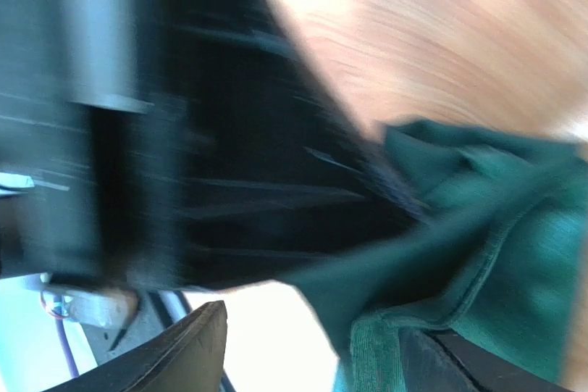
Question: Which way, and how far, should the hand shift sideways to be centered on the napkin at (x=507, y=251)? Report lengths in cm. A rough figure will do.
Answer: 6 centimeters to the right

